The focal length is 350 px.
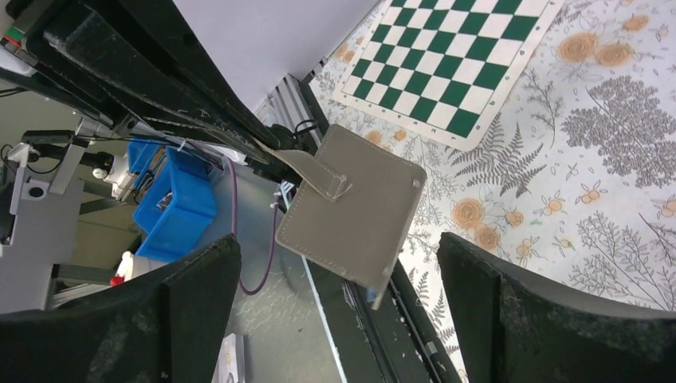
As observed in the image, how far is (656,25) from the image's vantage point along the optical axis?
1.200 ft

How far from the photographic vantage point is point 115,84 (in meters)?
0.161

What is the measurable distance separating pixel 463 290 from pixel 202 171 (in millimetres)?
929

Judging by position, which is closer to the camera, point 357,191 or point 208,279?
point 208,279

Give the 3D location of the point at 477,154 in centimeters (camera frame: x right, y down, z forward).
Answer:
(18.1, -5.4, 45.5)

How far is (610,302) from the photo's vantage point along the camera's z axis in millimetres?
76

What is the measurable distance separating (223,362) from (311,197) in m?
0.557

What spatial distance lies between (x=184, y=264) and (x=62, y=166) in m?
0.869

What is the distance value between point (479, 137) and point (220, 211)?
631 millimetres

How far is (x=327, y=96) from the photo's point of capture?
0.705 metres

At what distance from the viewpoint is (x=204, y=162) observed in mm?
975

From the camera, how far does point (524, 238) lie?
0.389 metres

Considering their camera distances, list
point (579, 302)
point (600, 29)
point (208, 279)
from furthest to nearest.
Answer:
point (600, 29)
point (208, 279)
point (579, 302)

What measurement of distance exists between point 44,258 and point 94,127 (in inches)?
69.01

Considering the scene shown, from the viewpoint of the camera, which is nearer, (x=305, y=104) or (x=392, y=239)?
(x=392, y=239)

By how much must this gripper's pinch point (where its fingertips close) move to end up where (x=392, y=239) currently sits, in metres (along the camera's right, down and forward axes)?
(0.037, 0.013, 0.094)

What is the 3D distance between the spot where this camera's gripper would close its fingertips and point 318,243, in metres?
0.075

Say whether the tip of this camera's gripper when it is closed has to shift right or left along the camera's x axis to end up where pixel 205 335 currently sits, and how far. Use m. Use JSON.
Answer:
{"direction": "left", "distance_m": 0.043}

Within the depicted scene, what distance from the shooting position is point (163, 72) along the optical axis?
0.176m

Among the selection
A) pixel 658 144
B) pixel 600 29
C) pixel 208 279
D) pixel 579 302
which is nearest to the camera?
pixel 579 302

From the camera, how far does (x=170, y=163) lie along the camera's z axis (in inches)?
33.33

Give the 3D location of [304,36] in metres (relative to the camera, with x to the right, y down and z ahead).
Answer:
(-0.084, -0.360, 0.777)

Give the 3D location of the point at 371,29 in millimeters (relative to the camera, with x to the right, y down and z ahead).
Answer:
(59, -327, 675)

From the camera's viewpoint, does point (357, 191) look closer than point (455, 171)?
Yes

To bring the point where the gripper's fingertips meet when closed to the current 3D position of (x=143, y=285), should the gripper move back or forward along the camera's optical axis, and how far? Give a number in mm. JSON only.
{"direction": "back", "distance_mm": 61}

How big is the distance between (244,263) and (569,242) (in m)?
0.577

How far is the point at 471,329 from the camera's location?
0.112 meters
